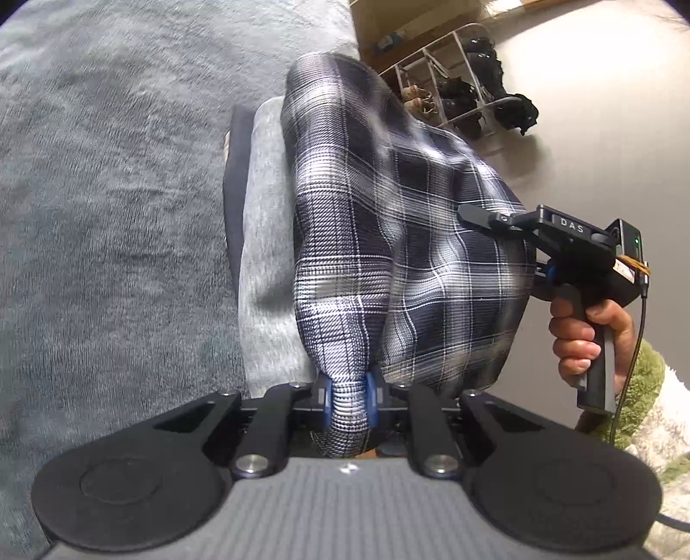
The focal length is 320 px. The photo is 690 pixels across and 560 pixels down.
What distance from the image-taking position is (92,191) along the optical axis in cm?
16.1

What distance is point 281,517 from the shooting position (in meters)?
0.04

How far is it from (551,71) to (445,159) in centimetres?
130.7

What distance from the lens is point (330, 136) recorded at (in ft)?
0.53

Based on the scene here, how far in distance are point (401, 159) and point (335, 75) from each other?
7.8 cm

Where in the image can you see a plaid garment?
(388,241)

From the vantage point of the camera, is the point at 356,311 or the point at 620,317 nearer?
the point at 356,311

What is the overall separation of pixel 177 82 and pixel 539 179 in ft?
4.16

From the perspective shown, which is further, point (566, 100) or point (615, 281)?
point (566, 100)

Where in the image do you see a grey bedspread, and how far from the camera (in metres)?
[108, 194], 0.170 metres

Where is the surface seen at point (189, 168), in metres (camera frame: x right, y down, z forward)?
(-0.123, -0.098, 0.219)

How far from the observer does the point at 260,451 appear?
0.209 ft

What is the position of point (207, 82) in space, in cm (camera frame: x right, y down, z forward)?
(-12.8, -19.5, 23.2)

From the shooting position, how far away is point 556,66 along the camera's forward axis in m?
0.88

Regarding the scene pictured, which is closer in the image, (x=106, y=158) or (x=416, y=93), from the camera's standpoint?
(x=106, y=158)

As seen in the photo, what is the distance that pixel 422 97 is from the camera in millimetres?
1178

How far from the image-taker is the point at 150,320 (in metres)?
0.19

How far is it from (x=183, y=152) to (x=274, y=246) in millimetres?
127

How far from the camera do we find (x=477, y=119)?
105.5 centimetres
